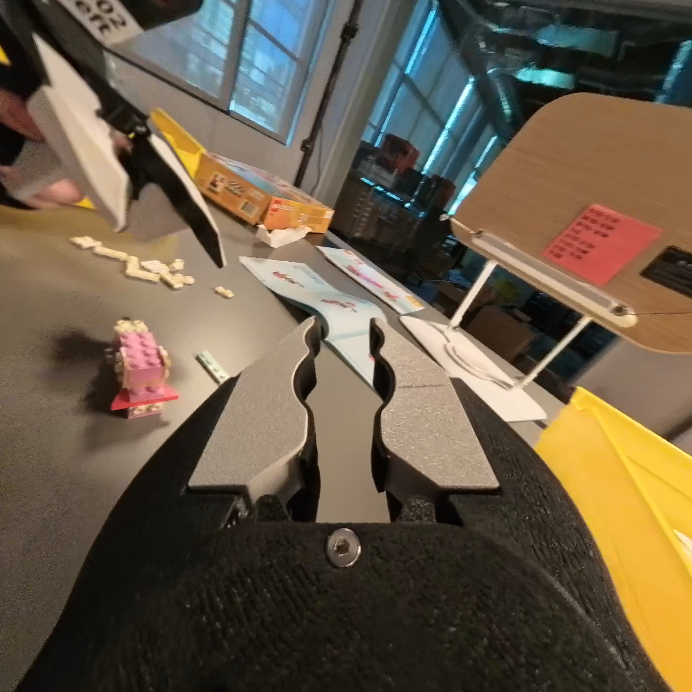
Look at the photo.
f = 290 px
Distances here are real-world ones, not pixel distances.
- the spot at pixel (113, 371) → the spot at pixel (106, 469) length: 67 millimeters.
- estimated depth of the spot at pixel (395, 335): 118 millimeters.
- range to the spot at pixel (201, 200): 216 millimeters.
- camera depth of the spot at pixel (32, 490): 120 millimeters.
